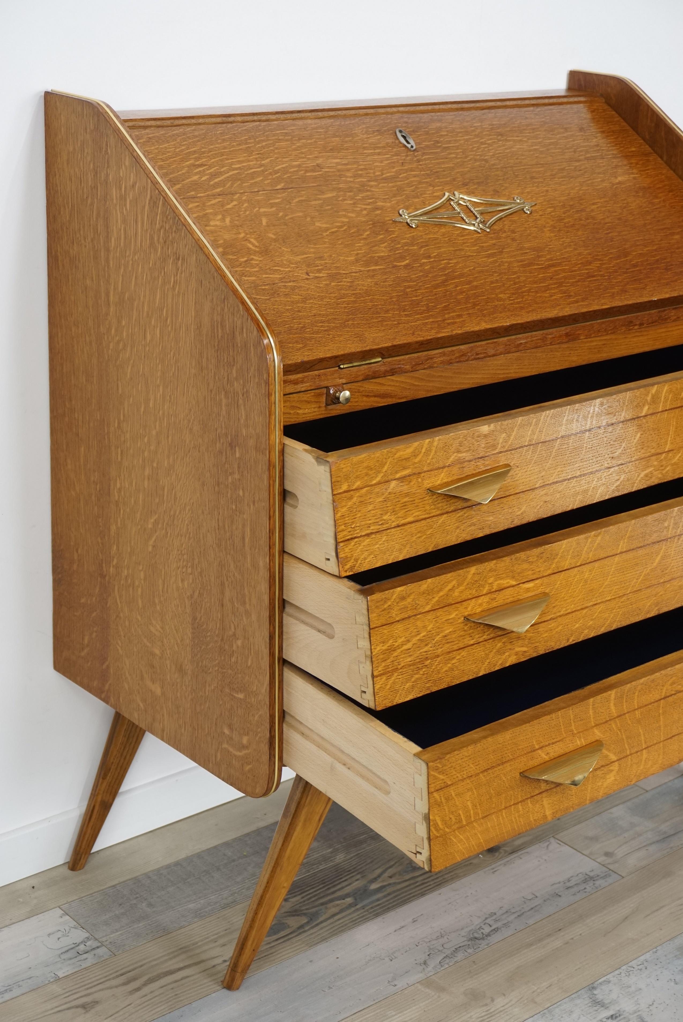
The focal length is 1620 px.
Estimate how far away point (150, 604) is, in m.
1.83
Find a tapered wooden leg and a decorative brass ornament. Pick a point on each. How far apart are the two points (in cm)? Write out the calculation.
Tapered wooden leg: at (278, 872), depth ≈ 180.9 cm
Decorative brass ornament: at (461, 213), depth ≈ 192.9 cm
Offset across the image ≈ 78.7 cm
Depth offset = 192.9 − 180.9 = 12.0 cm
Straight-line distance = √(offset across the image² + depth offset²) = √(78.7² + 12.0²) = 79.6 cm
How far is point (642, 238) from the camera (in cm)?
204.1
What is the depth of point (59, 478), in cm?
195.1
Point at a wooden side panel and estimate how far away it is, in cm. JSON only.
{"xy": [157, 461], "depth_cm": 176.8}
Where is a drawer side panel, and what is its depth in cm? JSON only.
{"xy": [356, 761], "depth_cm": 163.2}
